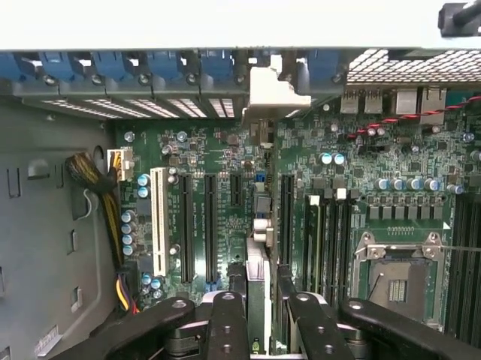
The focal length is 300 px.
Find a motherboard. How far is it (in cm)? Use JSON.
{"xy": [355, 191], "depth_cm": 22.0}
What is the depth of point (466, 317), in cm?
24.9
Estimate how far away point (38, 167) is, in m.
0.15
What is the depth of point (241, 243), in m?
0.24
